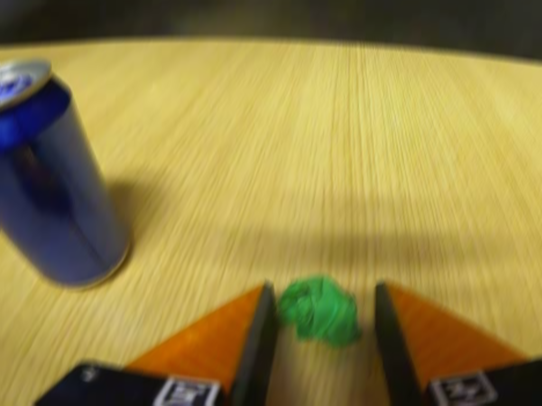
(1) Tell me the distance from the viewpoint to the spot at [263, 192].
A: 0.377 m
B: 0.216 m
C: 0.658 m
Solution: B
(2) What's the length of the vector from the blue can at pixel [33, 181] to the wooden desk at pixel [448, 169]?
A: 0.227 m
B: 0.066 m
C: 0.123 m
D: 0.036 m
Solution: A
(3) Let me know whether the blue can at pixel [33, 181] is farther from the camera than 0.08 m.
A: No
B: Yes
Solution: B
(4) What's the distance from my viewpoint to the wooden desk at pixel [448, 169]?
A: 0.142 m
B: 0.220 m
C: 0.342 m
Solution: B
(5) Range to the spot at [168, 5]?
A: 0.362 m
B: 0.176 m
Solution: A
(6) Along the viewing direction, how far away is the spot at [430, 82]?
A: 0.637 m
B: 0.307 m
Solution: B
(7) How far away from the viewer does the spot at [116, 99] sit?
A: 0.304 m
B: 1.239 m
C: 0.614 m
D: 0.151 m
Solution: A
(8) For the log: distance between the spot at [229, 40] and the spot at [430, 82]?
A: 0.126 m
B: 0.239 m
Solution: B
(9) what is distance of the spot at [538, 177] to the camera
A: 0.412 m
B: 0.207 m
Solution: B
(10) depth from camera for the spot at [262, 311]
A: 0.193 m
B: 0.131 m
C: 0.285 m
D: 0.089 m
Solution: B
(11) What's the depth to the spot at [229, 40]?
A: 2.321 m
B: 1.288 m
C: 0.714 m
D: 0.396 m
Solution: D
